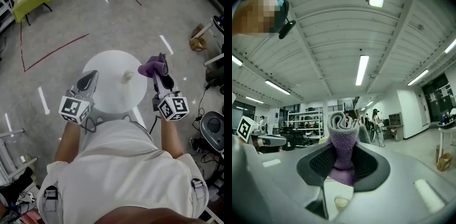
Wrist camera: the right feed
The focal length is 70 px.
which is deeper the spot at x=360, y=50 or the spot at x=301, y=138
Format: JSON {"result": "spot at x=301, y=138"}
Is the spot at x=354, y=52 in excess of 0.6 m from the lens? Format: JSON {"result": true}
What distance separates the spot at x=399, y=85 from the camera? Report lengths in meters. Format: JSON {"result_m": 2.77}
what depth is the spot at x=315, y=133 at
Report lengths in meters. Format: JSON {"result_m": 3.55}
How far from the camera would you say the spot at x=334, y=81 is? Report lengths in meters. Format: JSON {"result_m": 2.71}
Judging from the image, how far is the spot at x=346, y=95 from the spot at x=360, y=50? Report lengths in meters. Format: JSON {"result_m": 2.60}
